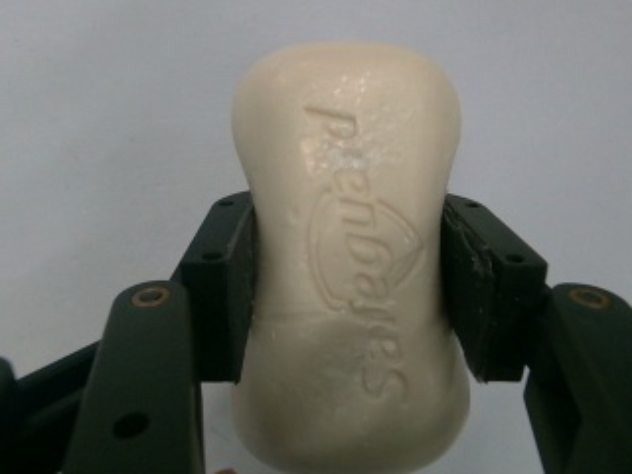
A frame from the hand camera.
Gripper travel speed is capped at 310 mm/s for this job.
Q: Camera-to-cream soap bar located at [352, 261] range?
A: About 78 mm
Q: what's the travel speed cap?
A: 310 mm/s
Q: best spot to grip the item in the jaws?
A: By its narrow waist, gently
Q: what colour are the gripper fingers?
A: The gripper fingers are black.
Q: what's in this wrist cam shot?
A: A bar of soap with raised lettering is held between two dark gripper fingers over a plain pale surface.
